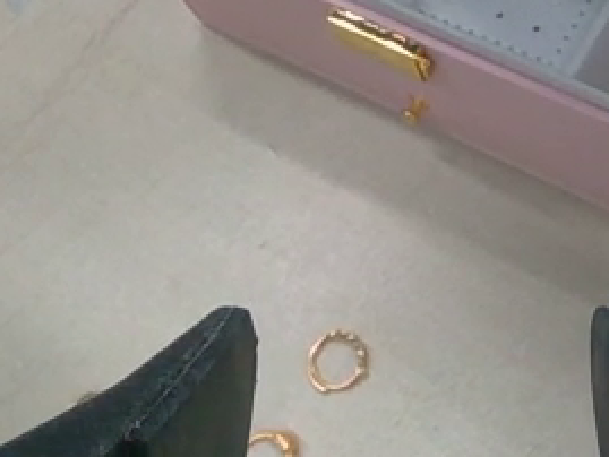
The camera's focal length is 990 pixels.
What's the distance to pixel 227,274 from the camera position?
It's roughly 370mm from the lens.
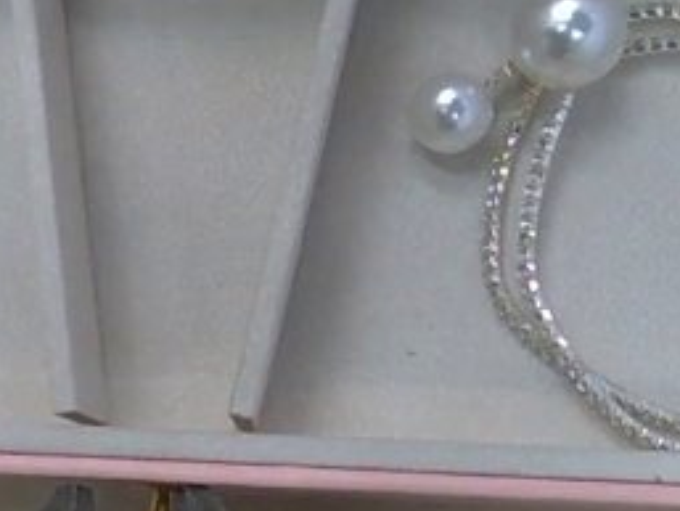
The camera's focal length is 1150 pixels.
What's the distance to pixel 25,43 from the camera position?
It's roughly 160mm from the lens.
